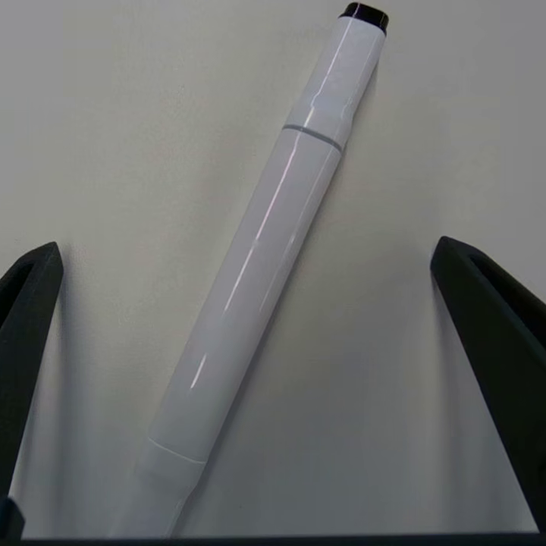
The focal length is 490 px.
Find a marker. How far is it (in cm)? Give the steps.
Pixel: (301, 165)
Edges: (222, 263), (281, 289)
Size in the image = sqrt((281 - 222)^2 + (289 - 263)^2) = 64 px
Real size: about 1.6 cm
Depth = focal length * real size / size in the image = 490 * 1.6 / 64 = 12.2 cm
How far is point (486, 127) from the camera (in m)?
0.130
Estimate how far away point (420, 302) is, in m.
0.127
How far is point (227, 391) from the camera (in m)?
0.118
